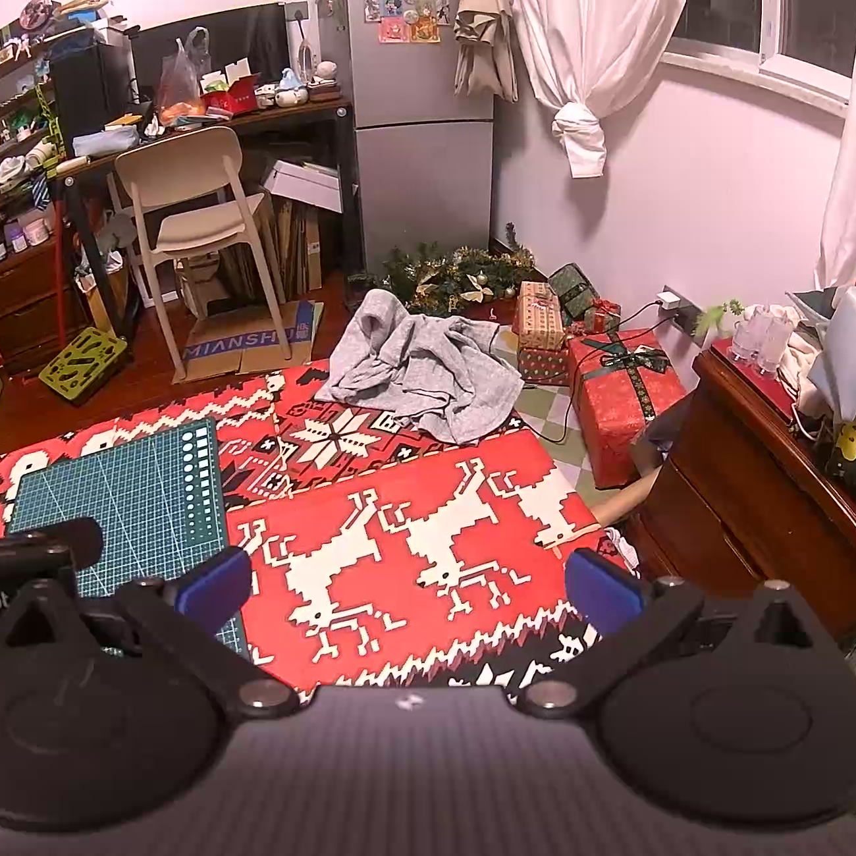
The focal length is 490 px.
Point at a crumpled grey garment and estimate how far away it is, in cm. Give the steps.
Pixel: (427, 376)
Edge pixels: (341, 339), (516, 399)
Apparent size = √((516 − 341)² + (399 − 339)²) = 185 px
Actual size ≈ 24.8 cm
Depth = focal length × actual size ÷ apparent size = 490 × 24.8 ÷ 185 = 65.7 cm
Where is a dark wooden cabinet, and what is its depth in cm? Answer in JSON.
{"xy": [783, 475], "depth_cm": 55.7}
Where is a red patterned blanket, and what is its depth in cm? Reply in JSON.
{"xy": [401, 540], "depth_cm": 45.6}
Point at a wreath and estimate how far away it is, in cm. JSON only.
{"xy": [460, 270], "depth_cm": 164.6}
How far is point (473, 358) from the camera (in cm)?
62.8
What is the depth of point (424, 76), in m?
1.277
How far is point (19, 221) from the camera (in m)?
1.301
